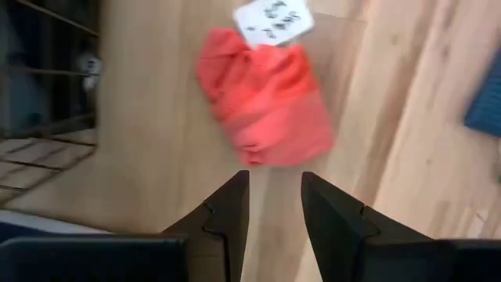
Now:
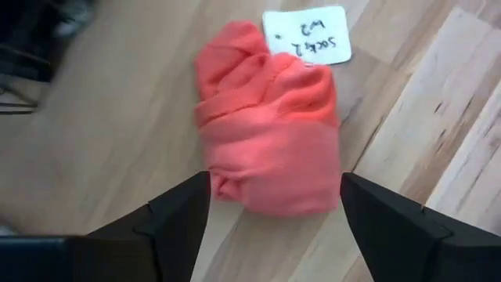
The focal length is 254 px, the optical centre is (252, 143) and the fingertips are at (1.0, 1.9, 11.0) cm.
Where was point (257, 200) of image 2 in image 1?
[277, 159]
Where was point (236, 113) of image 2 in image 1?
[242, 106]
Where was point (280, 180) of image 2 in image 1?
[289, 141]
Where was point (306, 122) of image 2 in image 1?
[294, 94]
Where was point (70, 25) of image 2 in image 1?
[92, 78]
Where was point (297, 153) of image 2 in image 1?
[296, 119]
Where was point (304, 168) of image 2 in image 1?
[303, 128]
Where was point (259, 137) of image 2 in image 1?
[264, 117]
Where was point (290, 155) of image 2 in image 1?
[291, 122]
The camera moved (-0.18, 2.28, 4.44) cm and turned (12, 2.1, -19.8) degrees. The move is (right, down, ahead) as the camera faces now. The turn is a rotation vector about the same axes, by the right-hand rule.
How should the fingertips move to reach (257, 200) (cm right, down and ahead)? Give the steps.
Same point in image 1: (277, 159)
Lens distortion: small
Without the rotation = (277, 159) rotated by (-12, -2.1, 19.8) degrees = (252, 219)
Parallax in y = 219 − 200 = 19 px
Pixels from centre = 219 − 143 = 76 px
Depth = (focal length × move down − pixels from centre × move ahead) ÷ parallax = (254 × 2.28 − 76 × 4.44) ÷ 19 = (579.12 − 337.44) ÷ 19 = 241.68 ÷ 19 = 12.7 cm
Right of the camera = (x − centre x) × depth ÷ focal length = (257 − 252) × 12.7 ÷ 254 = 0.2 cm
Down from the camera = (y − centre y) × depth ÷ focal length = (200 − 143) × 12.7 ÷ 254 = 2.9 cm
From the fingertips = (right, down, depth) − fingertips = (0.2, 2.9, 12.7) − (1.0, 1.9, 11.0) = (-0.8, 1.0, 1.7) cm
Between the fingers? maybe
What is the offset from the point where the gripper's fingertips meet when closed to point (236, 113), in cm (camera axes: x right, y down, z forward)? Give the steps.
Same point in image 1: (242, 106)
Lens distortion: small
Without the rotation = (242, 106) rotated by (-12, -2.1, 19.8) degrees = (237, 156)
Parallax in y = 156 − 113 = 43 px
Pixels from centre = 156 − 143 = 13 px
Depth = (focal length × move down − pixels from centre × move ahead) ÷ parallax = (254 × 2.28 − 13 × 4.44) ÷ 43 = (579.12 − 57.72) ÷ 43 = 521.4 ÷ 43 = 12.1 cm
Right of the camera = (x − centre x) × depth ÷ focal length = (236 − 252) × 12.1 ÷ 254 = -0.8 cm
Down from the camera = (y − centre y) × depth ÷ focal length = (113 − 143) × 12.1 ÷ 254 = -1.4 cm
From the fingertips = (right, down, depth) − fingertips = (-0.8, -1.4, 12.1) − (1.0, 1.9, 11.0) = (-1.8, -3.3, 1.1) cm
Between the fingers? no
